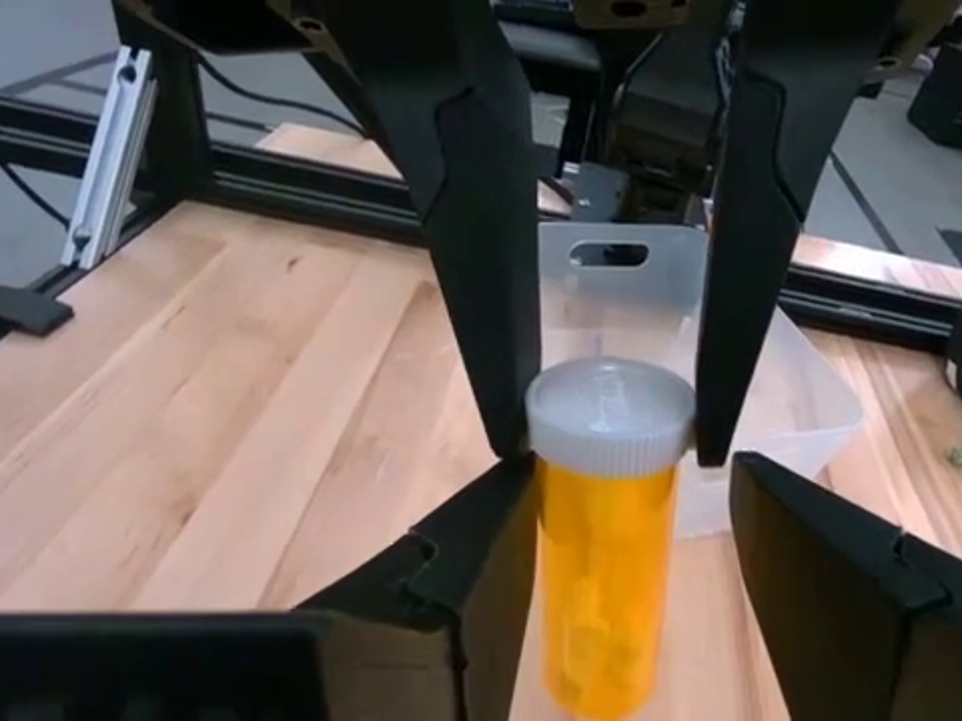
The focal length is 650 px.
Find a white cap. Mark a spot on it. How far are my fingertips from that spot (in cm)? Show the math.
Where the fingertips would meet: pixel (643, 475), depth ≈ 10.9 cm
White cap: pixel (610, 403), depth ≈ 9.9 cm
Ahead = object depth - fingertip depth = 9.9 - 10.9 = -1.0 cm
Right of the fingertips ≈ -0.6 cm
Down from the fingertips ≈ -1.3 cm
Straight-line distance = sqrt(ahead^2 + right^2 + down^2) = sqrt((-1.0)^2 + (-0.6)^2 + (-1.3)^2) = 1.7 cm
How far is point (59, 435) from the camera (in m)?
0.314
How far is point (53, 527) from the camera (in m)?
0.277
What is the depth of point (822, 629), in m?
0.076
